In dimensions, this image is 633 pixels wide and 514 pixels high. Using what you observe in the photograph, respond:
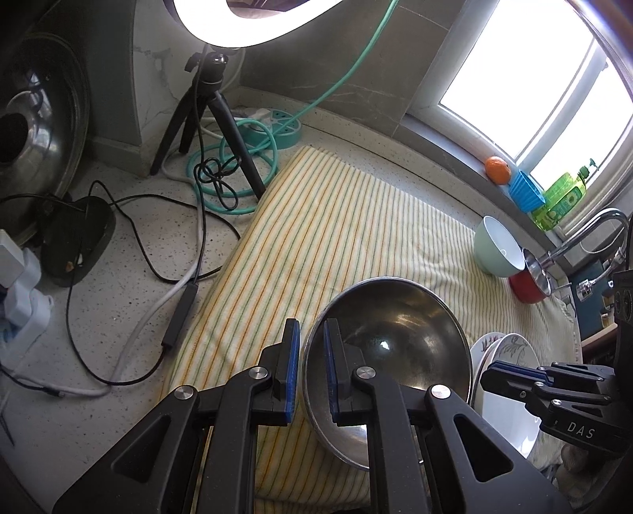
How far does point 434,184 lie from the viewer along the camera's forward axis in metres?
0.48

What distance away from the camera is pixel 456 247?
337 mm

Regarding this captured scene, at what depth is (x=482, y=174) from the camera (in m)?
0.43

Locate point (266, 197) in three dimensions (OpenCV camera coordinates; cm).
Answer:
(-5.3, -7.6, 27.5)

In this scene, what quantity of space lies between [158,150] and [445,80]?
59.1 cm

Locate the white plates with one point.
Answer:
(508, 414)

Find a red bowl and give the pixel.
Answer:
(528, 287)

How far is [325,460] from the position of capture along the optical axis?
156 millimetres

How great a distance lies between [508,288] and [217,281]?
0.46 m

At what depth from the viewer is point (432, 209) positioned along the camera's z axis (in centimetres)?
37.3

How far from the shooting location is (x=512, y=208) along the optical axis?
0.45 meters

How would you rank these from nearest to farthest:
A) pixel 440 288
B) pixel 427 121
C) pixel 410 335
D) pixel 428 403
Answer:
1. pixel 428 403
2. pixel 410 335
3. pixel 440 288
4. pixel 427 121

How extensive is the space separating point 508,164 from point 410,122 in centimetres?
32.2

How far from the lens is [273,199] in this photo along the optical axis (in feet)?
0.89

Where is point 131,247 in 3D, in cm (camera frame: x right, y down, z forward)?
(-21.4, -1.8, 23.0)

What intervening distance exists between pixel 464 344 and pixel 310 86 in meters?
0.50

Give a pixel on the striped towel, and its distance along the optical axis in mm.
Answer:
(325, 237), 269 mm

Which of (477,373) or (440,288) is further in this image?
(440,288)

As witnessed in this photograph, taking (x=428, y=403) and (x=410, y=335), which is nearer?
(x=428, y=403)

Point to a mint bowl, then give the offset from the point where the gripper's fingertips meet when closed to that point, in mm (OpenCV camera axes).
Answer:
(495,249), offset (266, -54, 150)

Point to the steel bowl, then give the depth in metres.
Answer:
(396, 340), 0.184 metres

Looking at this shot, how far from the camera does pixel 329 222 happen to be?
283mm
